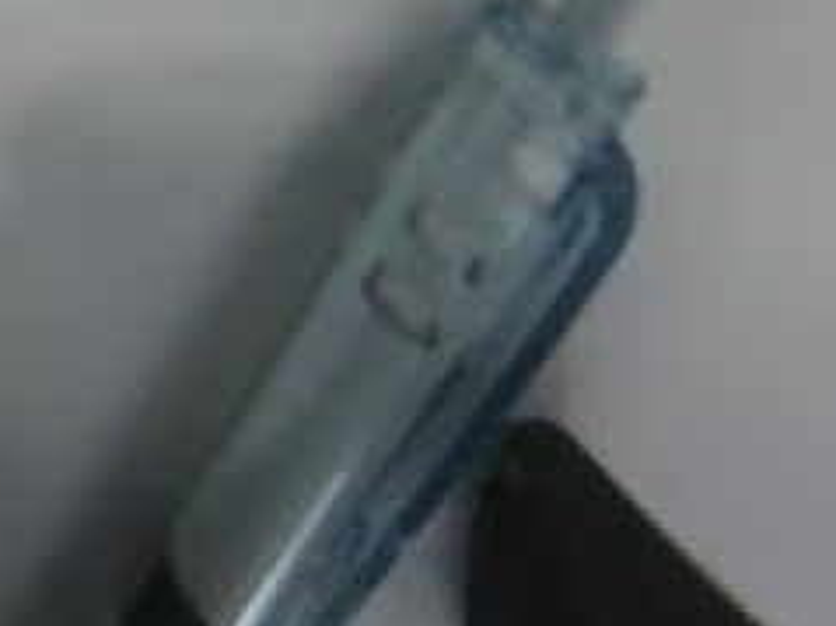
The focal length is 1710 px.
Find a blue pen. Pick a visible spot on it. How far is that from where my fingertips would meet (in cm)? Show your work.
Where the fingertips would meet: pixel (211, 486), depth ≈ 12.1 cm
Blue pen: pixel (404, 368), depth ≈ 10.6 cm
Forward = object depth − fingertip depth = 10.6 − 12.1 = -1.5 cm
Right of the fingertips ≈ 1.2 cm
Down from the fingertips ≈ -1.0 cm
Straight-line distance = √(forward² + right² + down²) = √((-1.5)² + 1.2² + (-1.0)²) = 2.2 cm
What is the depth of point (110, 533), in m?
0.120
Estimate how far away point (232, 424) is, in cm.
11.5
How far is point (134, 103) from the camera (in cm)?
10.7
